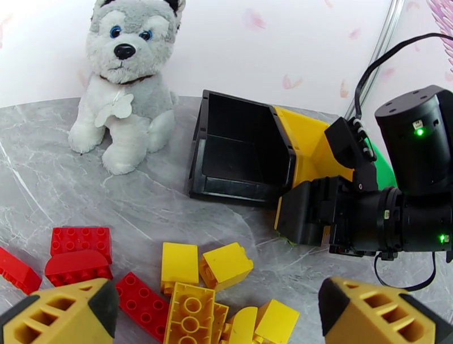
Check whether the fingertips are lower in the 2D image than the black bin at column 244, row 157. Yes.
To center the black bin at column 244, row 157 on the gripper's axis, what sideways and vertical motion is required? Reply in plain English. The sideways and vertical offset from the gripper's axis to the black bin at column 244, row 157 is 3.9 centimeters right and 6.3 centimeters down.
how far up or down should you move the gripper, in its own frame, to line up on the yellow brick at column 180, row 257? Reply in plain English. The up/down offset of the yellow brick at column 180, row 257 from the tool axis, in gripper coordinates, is 7.0 centimeters down.
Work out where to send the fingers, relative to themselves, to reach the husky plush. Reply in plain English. In gripper coordinates, the offset from the fingertips to the husky plush is 10.1 centimeters left, 5.1 centimeters up and 19.2 centimeters forward.
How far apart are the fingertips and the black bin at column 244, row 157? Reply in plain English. The black bin is located 30.6 centimeters from the end effector's fingertips.
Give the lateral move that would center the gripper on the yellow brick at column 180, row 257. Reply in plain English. With respect to the gripper tips, the lateral displacement of the yellow brick at column 180, row 257 is 3.7 centimeters left.
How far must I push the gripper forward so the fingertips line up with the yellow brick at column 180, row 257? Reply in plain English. In the pointing direction, the distance still to close between the jaws and the yellow brick at column 180, row 257 is 8.7 centimeters.
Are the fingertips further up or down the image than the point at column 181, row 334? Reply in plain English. In the image, the fingertips appear further up.
